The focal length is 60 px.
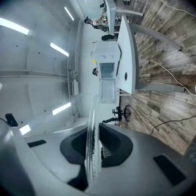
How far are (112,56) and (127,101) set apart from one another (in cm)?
218.9

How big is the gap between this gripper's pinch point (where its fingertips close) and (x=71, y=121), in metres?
4.073

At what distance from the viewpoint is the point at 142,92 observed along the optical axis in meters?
1.201

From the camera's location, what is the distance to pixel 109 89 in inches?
30.59

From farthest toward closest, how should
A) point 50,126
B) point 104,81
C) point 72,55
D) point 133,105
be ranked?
point 72,55, point 50,126, point 133,105, point 104,81

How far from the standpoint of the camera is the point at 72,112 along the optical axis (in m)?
3.524

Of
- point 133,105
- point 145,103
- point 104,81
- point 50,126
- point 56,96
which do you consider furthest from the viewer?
point 56,96

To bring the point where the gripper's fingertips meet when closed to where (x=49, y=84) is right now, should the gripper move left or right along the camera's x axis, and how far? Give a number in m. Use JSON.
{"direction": "left", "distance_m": 2.200}

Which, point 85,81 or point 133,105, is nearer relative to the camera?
point 133,105

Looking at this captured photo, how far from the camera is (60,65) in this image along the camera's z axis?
8.765ft

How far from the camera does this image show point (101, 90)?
2.593 feet

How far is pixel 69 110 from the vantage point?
3.453 metres

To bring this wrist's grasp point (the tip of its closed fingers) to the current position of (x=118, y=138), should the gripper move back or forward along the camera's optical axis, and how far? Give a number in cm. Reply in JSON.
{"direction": "back", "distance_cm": 4.6}

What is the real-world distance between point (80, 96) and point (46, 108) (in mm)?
2286

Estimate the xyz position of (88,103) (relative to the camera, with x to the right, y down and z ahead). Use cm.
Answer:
(-63.4, 39.3, 401.5)

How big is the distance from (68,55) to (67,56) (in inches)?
9.15

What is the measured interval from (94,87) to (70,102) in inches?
70.17

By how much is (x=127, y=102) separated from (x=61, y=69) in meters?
3.869

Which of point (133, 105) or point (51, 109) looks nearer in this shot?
point (133, 105)

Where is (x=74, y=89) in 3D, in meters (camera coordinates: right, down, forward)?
(-1.419, -0.501, 3.359)

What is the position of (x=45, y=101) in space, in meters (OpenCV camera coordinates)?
(-2.266, 0.170, 1.969)

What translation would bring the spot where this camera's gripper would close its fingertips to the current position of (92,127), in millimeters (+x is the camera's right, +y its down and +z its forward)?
(-2, -1, -18)

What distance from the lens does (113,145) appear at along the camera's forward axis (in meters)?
0.069

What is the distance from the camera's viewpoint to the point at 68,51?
2.599 meters

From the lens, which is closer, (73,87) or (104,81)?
(104,81)

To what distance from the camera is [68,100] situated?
3.505 meters

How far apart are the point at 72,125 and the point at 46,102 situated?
213.9cm
